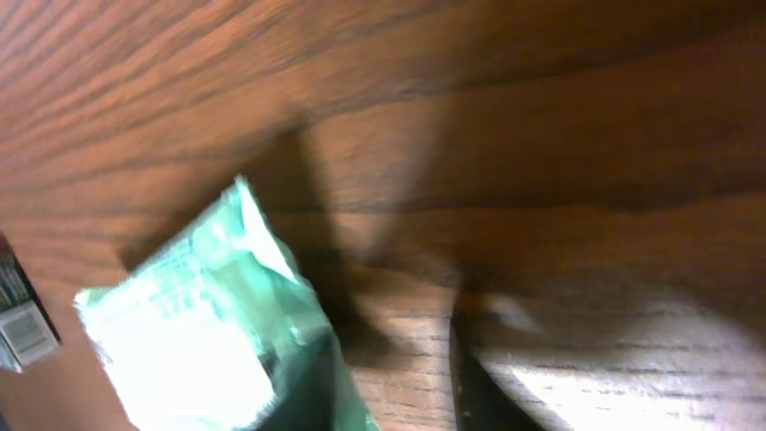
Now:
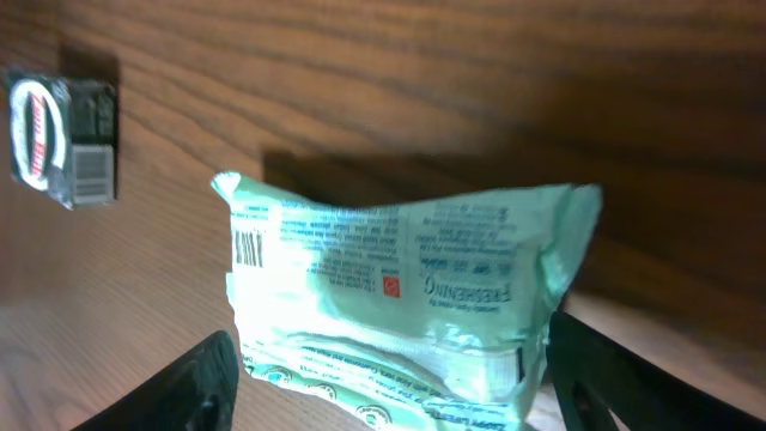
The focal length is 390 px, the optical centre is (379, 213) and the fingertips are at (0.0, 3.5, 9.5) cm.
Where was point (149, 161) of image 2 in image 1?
[59, 301]
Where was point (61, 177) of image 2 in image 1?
[4, 351]
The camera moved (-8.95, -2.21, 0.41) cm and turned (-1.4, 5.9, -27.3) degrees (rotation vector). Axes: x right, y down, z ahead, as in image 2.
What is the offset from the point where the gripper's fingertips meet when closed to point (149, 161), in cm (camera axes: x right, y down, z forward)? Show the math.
In image 1: (59, 301)
Lens distortion: small
Without the rotation = (59, 301) rotated by (1.4, -5.9, 27.3) degrees = (-17, 118)
Parallax in x = -17 - 149 = -166 px
Pixels from centre = -17 - 379 = -396 px
Depth = (focal length * move right - pixels from centre * move ahead) / parallax = (390 * (-8.95) - (-396) * 0.41) / (-166) = (-3490.5 - (-162.36)) / (-166) = -3328.14 / (-166) = 20.0 cm
Right of the camera = (x - centre x) * depth / focal length = (149 - 379) * 20.0 / 390 = -11.8 cm
Down from the camera = (y - centre y) * depth / focal length = (161 - 213) * 20.0 / 390 = -2.7 cm
From the fingertips = (right, down, depth) - fingertips = (-11.8, -2.7, 20.0) - (0.0, 3.5, 9.5) = (-11.8, -6.2, 10.5) cm
Is that point where the fingertips would close? no
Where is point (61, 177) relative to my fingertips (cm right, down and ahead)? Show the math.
In image 1: (4, 351)
Lens distortion: small
Without the rotation = (4, 351) rotated by (1.4, -5.9, 27.3) degrees = (-103, 138)
Parallax in x = -103 - 61 = -164 px
Pixels from centre = -103 - 379 = -482 px
Depth = (focal length * move right - pixels from centre * move ahead) / parallax = (390 * (-8.95) - (-482) * 0.41) / (-164) = (-3490.5 - (-197.62)) / (-164) = -3292.88 / (-164) = 20.1 cm
Right of the camera: about -16.6 cm
Down from the camera: about -1.9 cm
From the fingertips = (right, down, depth) - fingertips = (-16.6, -1.9, 20.1) - (0.0, 3.5, 9.5) = (-16.6, -5.4, 10.6) cm
Is that point where the fingertips would close? no
